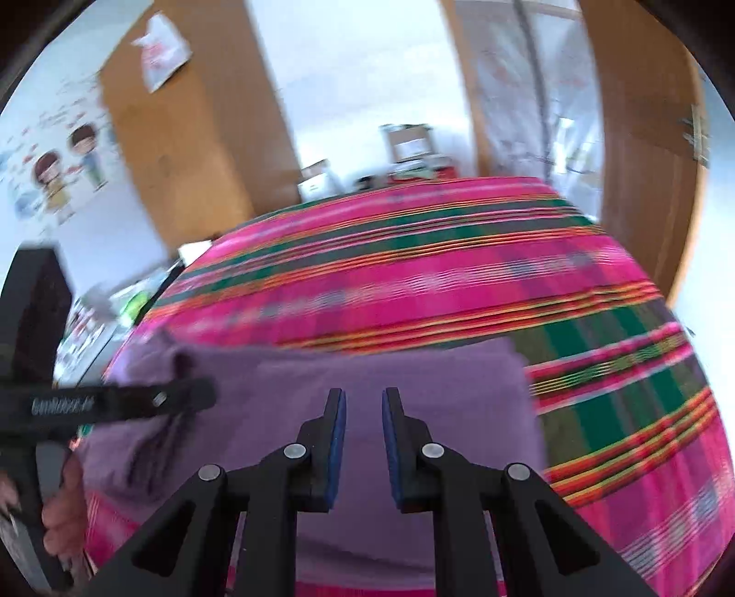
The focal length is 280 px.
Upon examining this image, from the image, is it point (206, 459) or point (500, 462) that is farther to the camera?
point (206, 459)

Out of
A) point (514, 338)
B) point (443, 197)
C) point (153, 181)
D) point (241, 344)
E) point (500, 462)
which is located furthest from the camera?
point (153, 181)

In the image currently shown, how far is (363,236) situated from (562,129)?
1.703 metres

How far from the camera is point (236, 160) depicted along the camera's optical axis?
980 mm

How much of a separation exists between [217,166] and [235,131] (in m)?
0.185

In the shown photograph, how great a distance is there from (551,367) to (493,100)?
5.610ft

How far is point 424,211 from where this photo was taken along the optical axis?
0.416 m

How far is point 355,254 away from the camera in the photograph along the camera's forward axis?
0.358 m

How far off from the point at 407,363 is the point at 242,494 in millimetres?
129

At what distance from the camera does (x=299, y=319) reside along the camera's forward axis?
0.285 m

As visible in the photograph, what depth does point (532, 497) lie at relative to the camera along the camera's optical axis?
0.052 m

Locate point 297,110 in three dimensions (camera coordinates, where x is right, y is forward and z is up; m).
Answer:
(-0.377, 1.211, 1.187)

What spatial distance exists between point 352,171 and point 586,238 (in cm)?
141.8

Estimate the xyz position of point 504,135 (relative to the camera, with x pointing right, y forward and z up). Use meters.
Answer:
(0.819, 1.240, 1.103)

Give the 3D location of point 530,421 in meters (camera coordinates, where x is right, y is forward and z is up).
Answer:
(0.092, 0.131, -0.055)

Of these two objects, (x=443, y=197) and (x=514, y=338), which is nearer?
(x=514, y=338)

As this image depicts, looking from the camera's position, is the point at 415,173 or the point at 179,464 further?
the point at 415,173

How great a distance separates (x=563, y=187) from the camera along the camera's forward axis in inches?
51.82

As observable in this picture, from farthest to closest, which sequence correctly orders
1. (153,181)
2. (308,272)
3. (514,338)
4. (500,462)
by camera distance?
(153,181), (308,272), (514,338), (500,462)

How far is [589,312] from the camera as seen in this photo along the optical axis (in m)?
0.191

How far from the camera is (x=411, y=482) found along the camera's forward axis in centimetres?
6.7

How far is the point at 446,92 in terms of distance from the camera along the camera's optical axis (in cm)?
97.7

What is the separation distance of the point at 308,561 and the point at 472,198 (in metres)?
0.504
